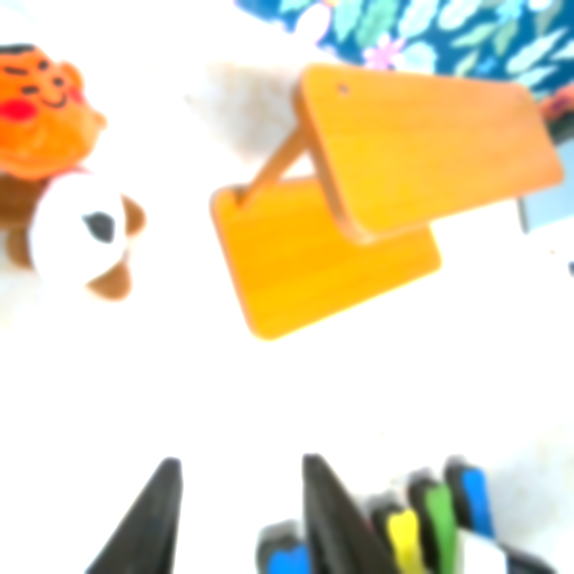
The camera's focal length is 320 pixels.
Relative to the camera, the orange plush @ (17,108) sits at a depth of 18.7 cm.
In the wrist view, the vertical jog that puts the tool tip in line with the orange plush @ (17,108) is 9.2 cm up.
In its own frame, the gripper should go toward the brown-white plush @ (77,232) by 11.0 cm to the left and 2.5 cm up.
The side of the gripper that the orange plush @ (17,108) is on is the left.
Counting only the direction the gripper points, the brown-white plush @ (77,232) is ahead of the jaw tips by 13.8 cm.
